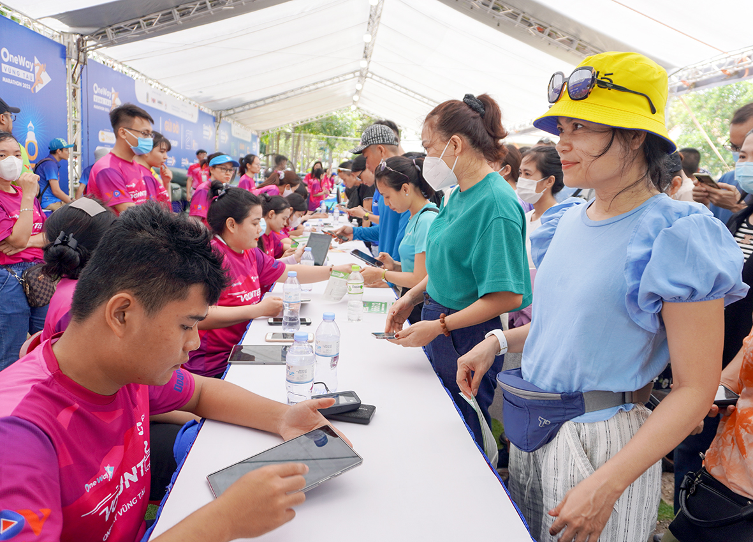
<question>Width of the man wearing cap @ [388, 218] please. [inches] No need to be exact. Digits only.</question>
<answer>18</answer>
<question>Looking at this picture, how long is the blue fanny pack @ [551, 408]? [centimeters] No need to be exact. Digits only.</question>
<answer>29</answer>
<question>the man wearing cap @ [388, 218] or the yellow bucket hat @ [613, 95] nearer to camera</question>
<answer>yellow bucket hat</answer>
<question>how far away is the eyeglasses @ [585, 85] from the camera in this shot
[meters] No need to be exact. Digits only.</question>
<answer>1.01</answer>
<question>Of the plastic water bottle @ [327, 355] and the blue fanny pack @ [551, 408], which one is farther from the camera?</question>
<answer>plastic water bottle</answer>
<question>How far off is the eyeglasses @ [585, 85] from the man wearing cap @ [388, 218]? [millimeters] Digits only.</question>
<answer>2336</answer>
